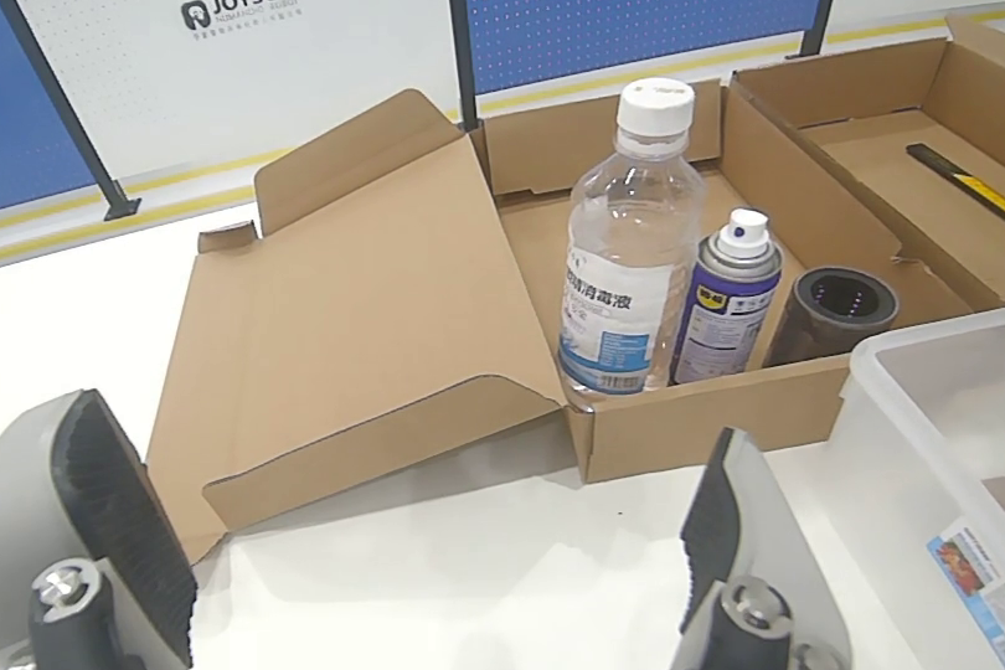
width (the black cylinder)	5.7 centimeters.
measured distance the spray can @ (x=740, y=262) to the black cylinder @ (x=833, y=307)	7.1 centimeters.
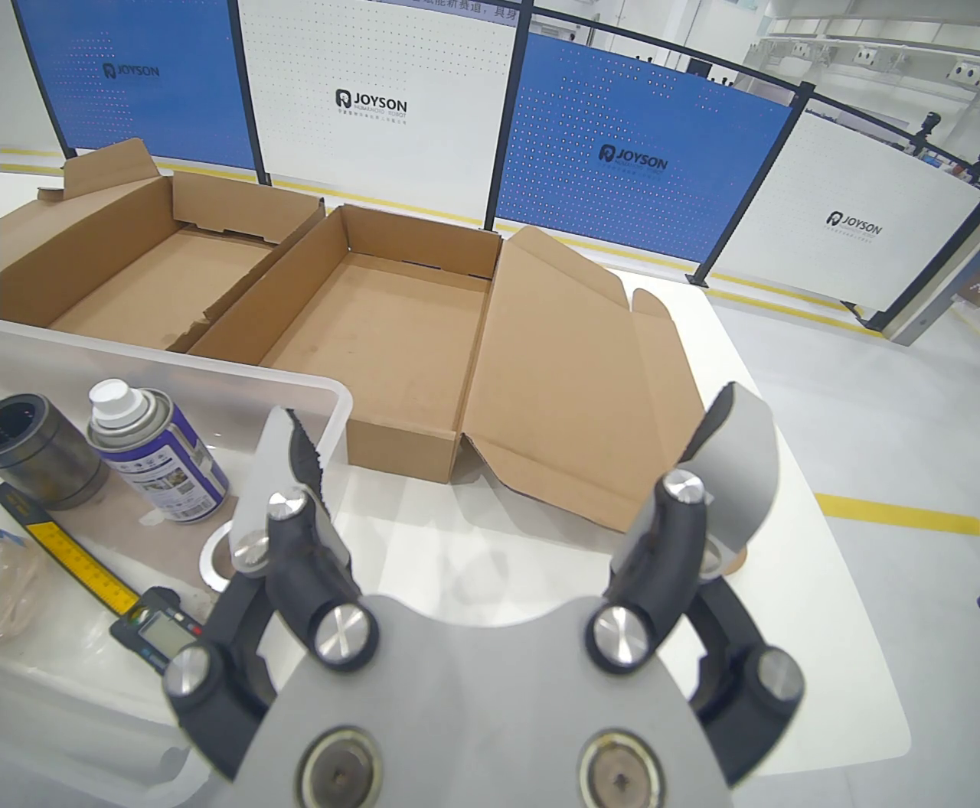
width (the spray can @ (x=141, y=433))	4.3 centimeters.
